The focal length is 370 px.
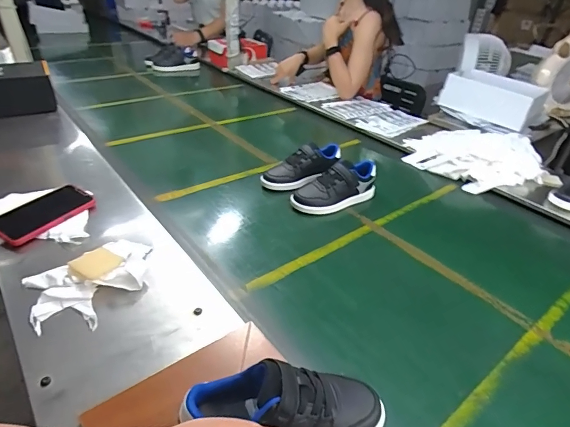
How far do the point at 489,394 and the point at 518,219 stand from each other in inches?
25.44

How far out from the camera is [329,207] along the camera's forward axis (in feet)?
2.861

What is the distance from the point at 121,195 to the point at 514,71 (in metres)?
1.732

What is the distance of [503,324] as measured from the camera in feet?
2.054

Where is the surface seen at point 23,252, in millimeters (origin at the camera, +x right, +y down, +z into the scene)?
(-464, 68, 662)

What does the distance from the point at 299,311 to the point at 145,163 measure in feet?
2.542

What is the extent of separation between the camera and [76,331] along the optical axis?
0.526 meters

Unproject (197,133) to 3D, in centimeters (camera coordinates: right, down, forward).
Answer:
(-28.7, -26.1, 121.9)

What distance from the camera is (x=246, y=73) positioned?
5.983 feet

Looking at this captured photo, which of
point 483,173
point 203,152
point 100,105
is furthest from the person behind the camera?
point 100,105

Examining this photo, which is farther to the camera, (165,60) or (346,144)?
(165,60)

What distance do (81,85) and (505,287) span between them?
68.59 inches

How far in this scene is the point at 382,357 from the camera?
1.797 feet

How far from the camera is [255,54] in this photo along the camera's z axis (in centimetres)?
182.8

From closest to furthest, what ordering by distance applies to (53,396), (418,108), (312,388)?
(312,388) < (53,396) < (418,108)

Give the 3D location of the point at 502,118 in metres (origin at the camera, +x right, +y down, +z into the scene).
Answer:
(0.718, -0.314, 1.235)

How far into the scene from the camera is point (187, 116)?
1.466 meters

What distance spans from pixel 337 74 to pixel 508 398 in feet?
4.207

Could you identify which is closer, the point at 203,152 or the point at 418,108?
the point at 203,152

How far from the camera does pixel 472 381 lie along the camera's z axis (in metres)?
0.533

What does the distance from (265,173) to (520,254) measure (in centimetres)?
74.5

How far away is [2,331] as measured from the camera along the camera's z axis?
141.3 cm

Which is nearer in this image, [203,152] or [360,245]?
[360,245]
